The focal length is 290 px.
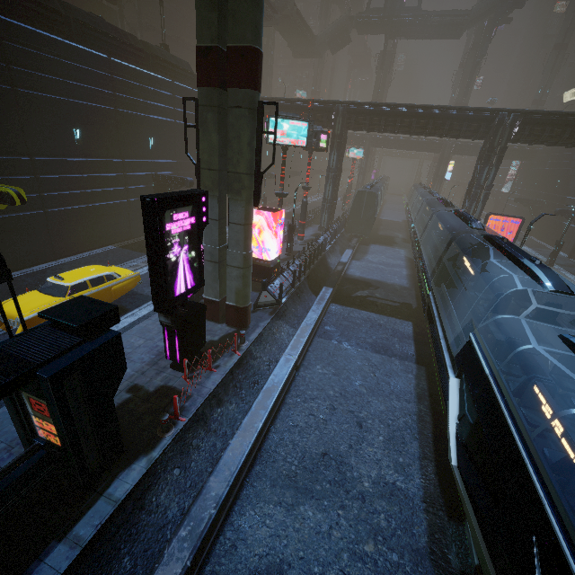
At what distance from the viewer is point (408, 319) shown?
1766cm

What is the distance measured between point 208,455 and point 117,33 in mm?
26070

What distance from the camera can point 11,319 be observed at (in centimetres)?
977

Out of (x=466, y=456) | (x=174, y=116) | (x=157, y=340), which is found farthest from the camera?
(x=174, y=116)

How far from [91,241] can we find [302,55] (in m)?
59.7

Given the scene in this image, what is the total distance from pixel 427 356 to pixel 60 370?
14.5 metres

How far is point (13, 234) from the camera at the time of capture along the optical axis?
51.8 ft

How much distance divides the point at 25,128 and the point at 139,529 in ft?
64.2

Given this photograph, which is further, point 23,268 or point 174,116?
point 174,116

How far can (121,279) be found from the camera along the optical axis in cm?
1293

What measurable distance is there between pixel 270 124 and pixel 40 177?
44.0ft

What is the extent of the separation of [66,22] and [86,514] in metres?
23.7

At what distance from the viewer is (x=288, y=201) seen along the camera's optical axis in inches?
1962

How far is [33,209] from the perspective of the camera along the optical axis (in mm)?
16438

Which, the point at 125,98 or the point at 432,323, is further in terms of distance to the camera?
the point at 125,98

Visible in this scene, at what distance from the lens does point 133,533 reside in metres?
6.44

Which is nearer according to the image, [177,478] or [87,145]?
[177,478]

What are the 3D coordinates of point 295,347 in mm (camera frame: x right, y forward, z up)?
(340, 12805, -2661)

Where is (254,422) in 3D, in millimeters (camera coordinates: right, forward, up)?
(-1032, 9047, -4255)

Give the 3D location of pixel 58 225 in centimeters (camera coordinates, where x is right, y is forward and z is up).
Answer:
(-1424, 1791, 383)

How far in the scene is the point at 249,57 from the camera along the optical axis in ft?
28.8

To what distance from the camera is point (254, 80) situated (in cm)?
912

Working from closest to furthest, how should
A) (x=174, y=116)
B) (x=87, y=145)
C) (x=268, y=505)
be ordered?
(x=268, y=505), (x=87, y=145), (x=174, y=116)
